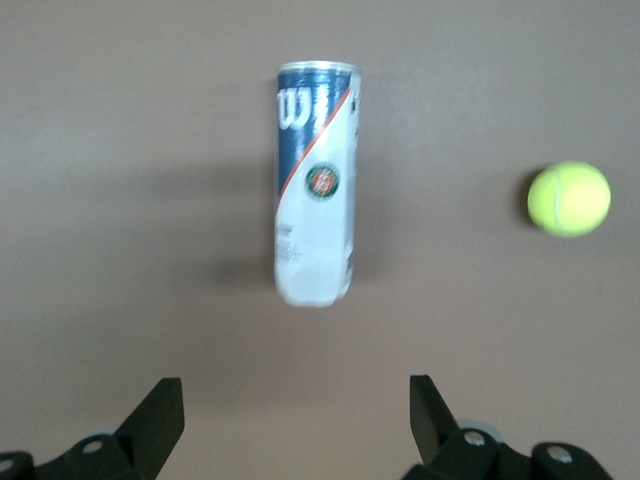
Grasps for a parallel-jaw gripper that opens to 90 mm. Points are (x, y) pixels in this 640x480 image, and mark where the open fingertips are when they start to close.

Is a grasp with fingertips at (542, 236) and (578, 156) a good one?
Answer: Yes

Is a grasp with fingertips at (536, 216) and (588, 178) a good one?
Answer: No

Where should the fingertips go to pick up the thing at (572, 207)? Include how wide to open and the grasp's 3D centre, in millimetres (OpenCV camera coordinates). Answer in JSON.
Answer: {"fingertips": [[544, 241], [578, 152]], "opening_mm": 88, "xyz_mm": [228, -42, 367]}

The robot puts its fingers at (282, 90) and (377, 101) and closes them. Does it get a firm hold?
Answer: No

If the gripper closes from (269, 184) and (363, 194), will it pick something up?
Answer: Yes

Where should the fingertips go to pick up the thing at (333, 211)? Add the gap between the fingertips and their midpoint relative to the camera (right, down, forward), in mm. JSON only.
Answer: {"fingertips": [[265, 190], [364, 192]], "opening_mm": 90, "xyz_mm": [-7, -46, 353]}

